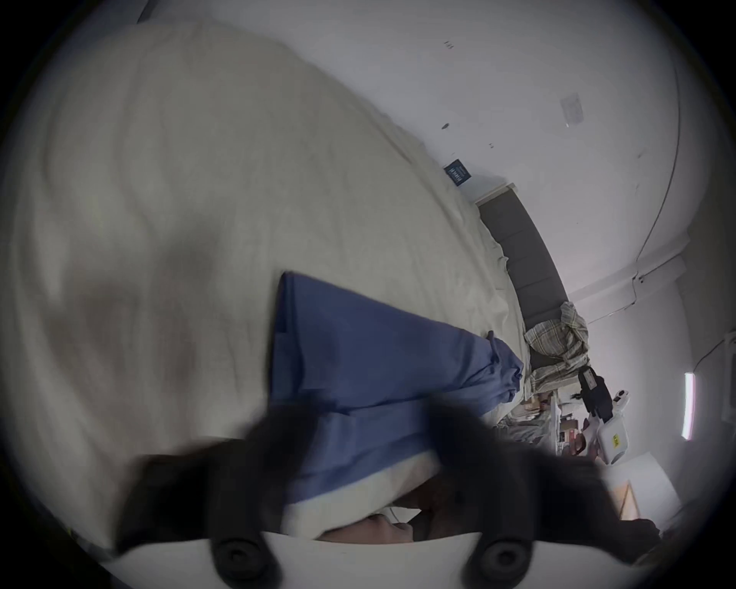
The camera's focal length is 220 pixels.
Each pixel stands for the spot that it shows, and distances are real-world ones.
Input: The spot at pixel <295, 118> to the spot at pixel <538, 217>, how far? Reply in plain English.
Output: Around 197.1 cm, point to point.
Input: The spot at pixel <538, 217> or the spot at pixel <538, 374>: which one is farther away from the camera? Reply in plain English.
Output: It would be the spot at pixel <538, 217>.
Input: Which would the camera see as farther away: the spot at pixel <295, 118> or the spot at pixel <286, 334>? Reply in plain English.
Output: The spot at pixel <295, 118> is further away.
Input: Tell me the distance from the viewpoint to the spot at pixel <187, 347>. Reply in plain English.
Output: Approximately 10.5 cm.
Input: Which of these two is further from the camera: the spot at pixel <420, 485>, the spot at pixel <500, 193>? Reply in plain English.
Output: It would be the spot at pixel <500, 193>.
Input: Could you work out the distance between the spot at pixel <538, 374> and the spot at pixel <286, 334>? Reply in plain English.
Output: Looks like 102.8 cm.
